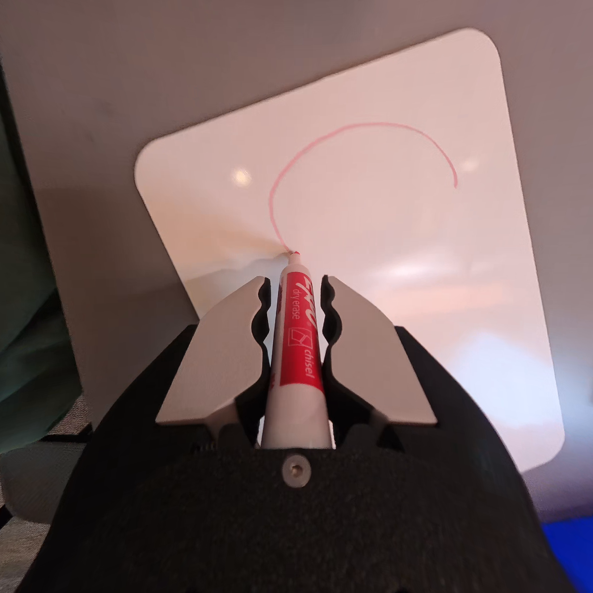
estimated 3D distance, pixel <201, 18> to the red marker at <298, 337>: 180 mm
the red marker at <298, 337> observed depth: 86 mm
viewer distance to pixel <200, 57>: 139 mm
camera-to-pixel <71, 403> distance: 219 mm
pixel <103, 392> or pixel <32, 178> farther away: Pixel <103, 392>
point-to-point distance pixel <103, 392>–pixel <32, 178>: 133 mm
pixel <201, 18> camera depth: 136 mm
pixel <83, 293> distance from lens: 152 mm
